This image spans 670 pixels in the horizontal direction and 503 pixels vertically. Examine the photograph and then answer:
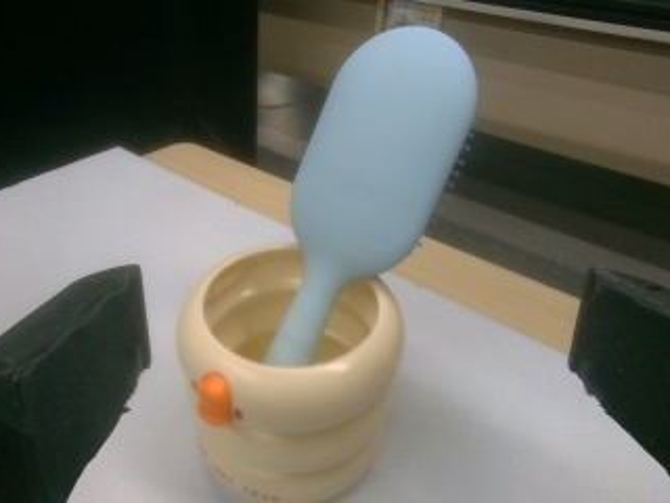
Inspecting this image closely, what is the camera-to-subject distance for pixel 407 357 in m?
0.314

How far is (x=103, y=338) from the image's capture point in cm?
7.2

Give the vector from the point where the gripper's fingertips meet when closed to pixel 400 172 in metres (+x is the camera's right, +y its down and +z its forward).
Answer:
(0.024, -0.040, 0.081)

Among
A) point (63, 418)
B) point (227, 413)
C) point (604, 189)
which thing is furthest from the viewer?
point (604, 189)

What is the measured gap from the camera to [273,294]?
0.249 metres

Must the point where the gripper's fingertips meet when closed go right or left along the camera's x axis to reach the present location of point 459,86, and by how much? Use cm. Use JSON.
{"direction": "right", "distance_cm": 4.7}

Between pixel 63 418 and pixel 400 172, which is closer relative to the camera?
pixel 63 418

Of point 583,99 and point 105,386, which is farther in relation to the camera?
point 583,99

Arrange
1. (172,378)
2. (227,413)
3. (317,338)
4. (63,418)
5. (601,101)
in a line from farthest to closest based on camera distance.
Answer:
(601,101), (172,378), (317,338), (227,413), (63,418)

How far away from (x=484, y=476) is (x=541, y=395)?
0.245ft

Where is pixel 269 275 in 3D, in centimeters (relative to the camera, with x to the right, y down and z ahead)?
(-3.5, 1.3, 24.2)

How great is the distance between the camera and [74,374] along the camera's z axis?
0.064m

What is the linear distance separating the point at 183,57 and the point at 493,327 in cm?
135.3

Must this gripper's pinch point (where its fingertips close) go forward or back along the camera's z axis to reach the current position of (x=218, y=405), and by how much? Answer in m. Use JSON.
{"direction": "forward", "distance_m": 0.060}

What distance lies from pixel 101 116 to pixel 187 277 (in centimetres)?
119.1

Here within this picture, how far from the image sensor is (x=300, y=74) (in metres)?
1.863

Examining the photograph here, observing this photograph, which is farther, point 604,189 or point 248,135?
point 604,189

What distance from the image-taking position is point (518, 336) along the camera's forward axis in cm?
33.6

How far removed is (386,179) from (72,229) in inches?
13.18

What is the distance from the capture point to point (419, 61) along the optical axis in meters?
0.190

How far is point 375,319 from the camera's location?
0.207 m

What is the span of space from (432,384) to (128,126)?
140.0 centimetres

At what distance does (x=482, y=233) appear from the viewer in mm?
1667

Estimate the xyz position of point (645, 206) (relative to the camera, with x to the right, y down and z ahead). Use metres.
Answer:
(1.290, -0.187, 1.936)

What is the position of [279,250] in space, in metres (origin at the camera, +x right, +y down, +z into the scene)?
(-0.029, -0.001, 0.236)

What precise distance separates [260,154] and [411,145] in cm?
190.7

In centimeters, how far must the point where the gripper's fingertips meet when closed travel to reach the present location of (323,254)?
10.2
